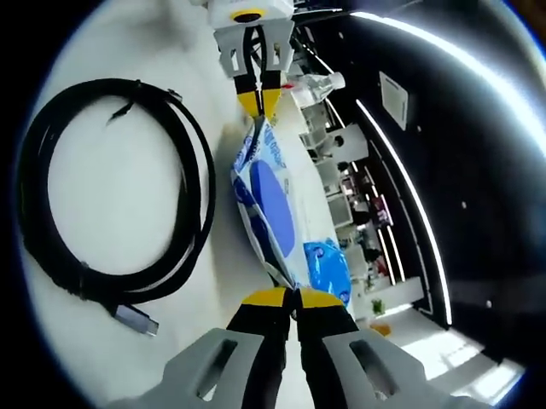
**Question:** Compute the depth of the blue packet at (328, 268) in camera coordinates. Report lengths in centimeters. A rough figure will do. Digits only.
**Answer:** 26

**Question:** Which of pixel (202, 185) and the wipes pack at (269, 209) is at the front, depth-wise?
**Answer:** pixel (202, 185)

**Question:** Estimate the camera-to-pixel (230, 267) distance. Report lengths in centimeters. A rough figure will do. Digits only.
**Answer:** 14

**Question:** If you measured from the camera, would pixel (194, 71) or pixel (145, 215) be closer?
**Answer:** pixel (145, 215)

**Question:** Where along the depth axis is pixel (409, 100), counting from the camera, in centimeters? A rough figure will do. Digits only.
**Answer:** 213

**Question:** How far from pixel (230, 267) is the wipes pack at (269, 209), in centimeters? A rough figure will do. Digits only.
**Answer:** 6

